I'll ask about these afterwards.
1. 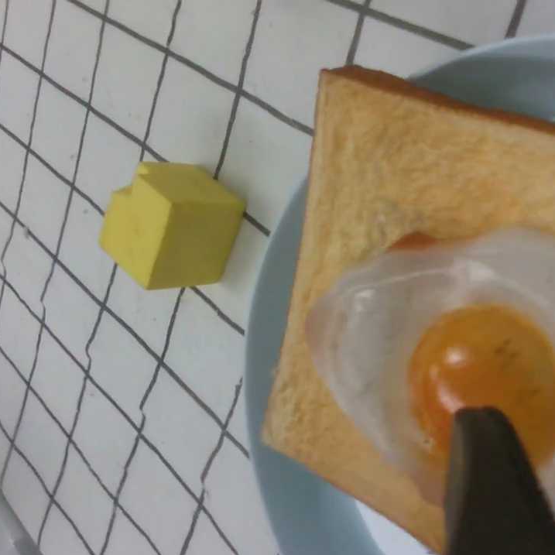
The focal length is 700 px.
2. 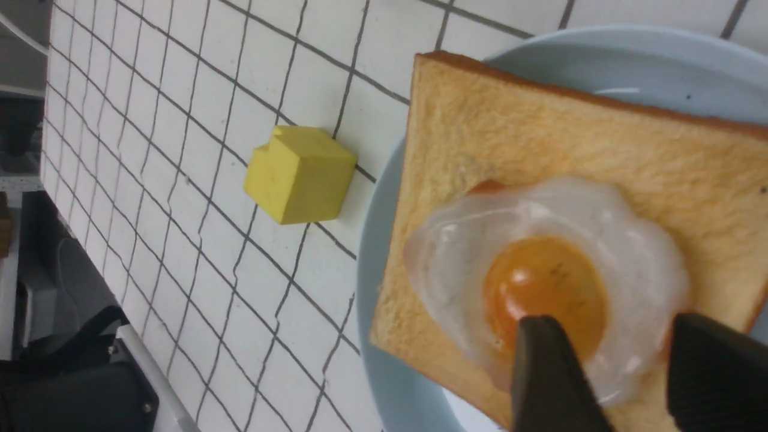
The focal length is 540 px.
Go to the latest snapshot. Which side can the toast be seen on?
right

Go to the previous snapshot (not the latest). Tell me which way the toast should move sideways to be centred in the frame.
left

